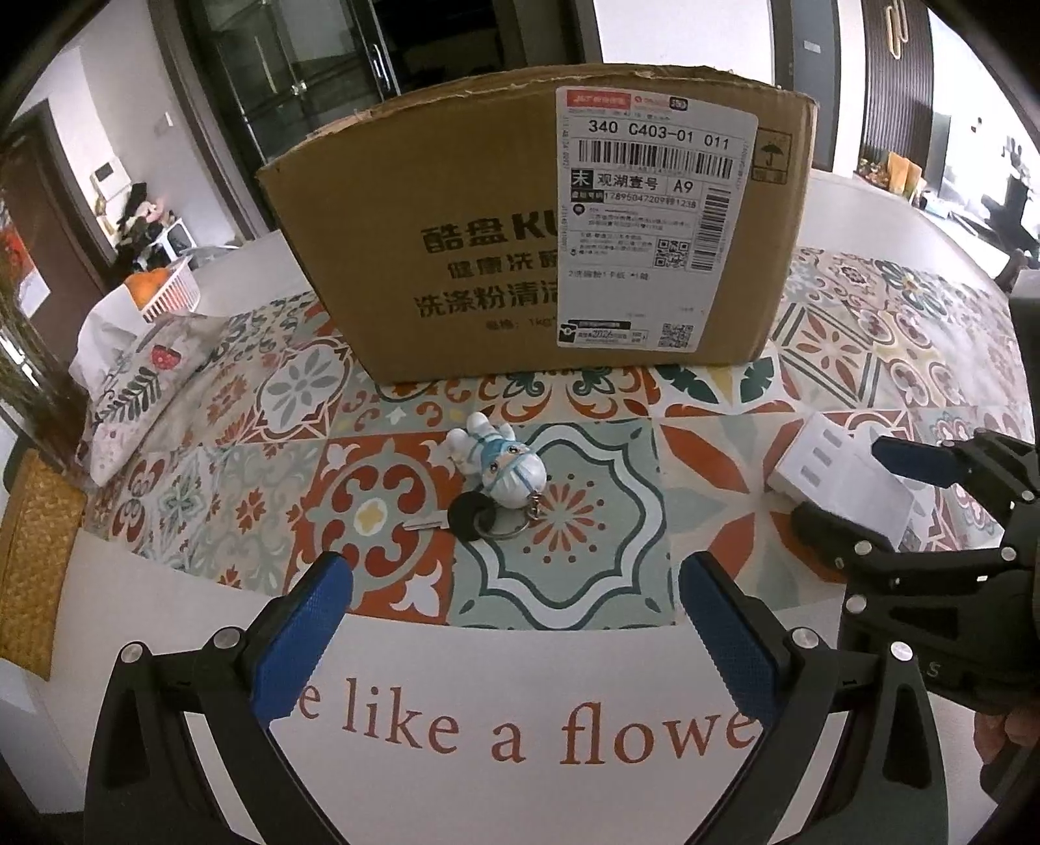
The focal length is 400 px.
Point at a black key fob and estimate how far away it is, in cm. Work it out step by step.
Position in the image: (471, 511)
Edge pixels: (471, 491), (471, 541)
Size in pixels = 541 - 491 = 50 px
Real size ≈ 2.3 cm
Distance = focal length · real size / size in pixels = 400 · 2.3 / 50 = 18.4 cm
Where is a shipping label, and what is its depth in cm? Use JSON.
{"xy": [651, 168], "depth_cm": 12.0}
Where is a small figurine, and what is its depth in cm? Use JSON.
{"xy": [511, 470], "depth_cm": 15.9}
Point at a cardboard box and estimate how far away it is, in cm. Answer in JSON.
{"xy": [420, 212], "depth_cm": 14.3}
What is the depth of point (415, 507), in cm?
18.9
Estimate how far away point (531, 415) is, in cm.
20.8
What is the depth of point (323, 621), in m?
0.09
